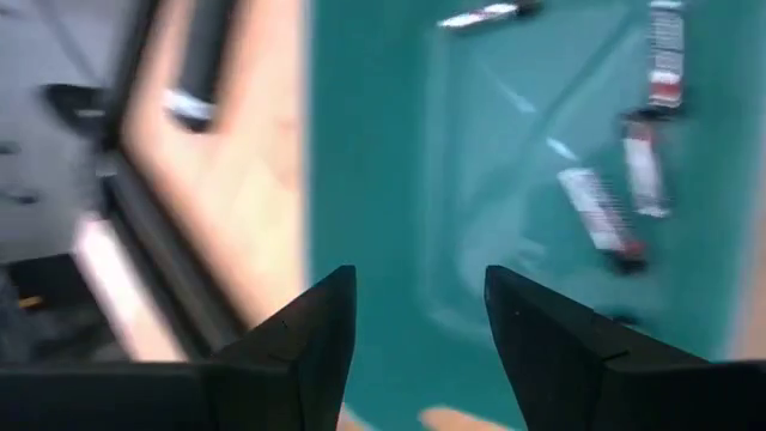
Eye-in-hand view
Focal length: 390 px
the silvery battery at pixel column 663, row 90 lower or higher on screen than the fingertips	higher
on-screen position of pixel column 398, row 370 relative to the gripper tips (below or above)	below
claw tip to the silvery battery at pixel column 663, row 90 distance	5in
